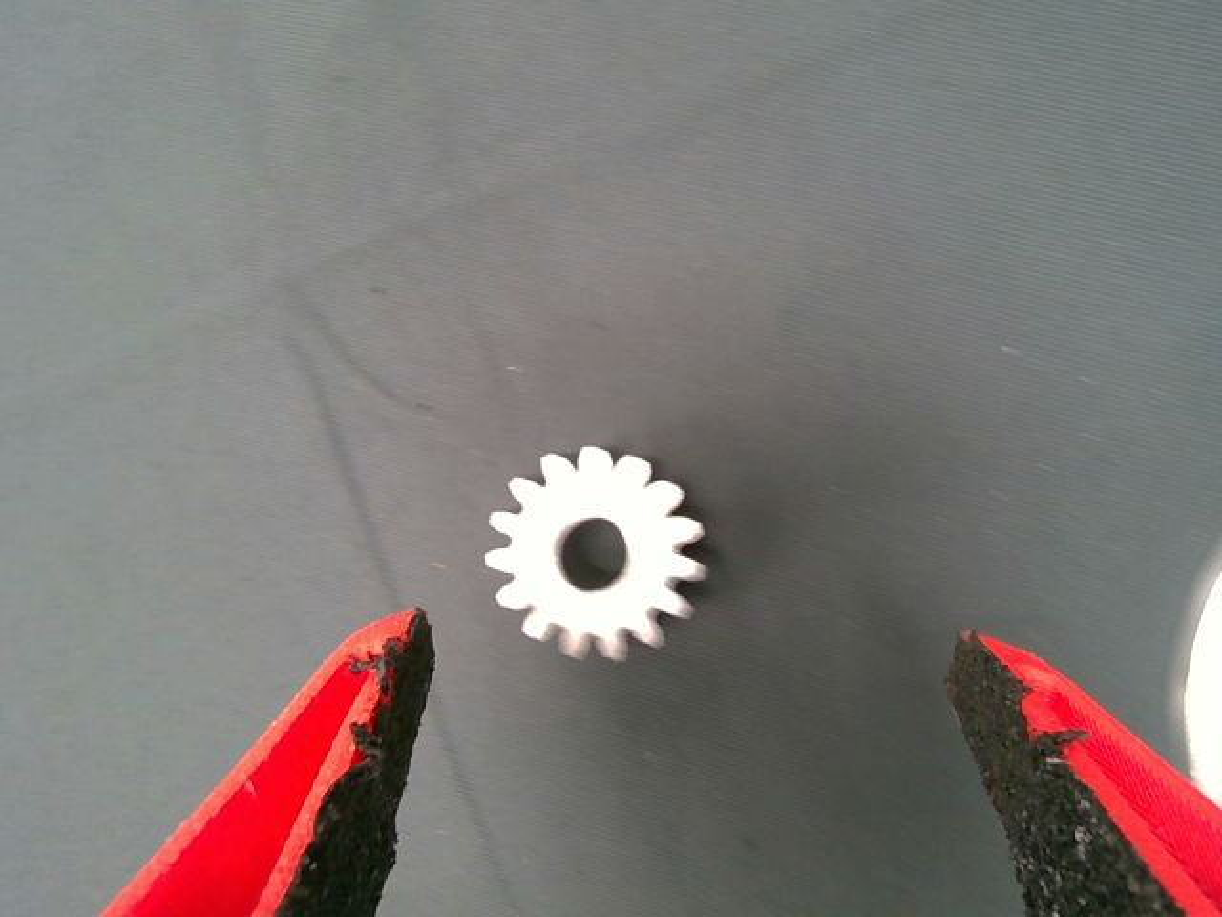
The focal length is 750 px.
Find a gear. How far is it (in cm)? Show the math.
Location: (604, 488)
Opposite edges: (560, 629), (641, 458)
Span in pixels = √((641 − 560)² + (629 − 458)²) = 189 px
True span ≈ 3.7 cm
Distance = focal length × true span / span in pixels = 750 × 3.7 / 189 = 14.7 cm
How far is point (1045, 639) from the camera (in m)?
0.155
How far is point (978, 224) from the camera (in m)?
0.153
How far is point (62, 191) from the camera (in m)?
0.177
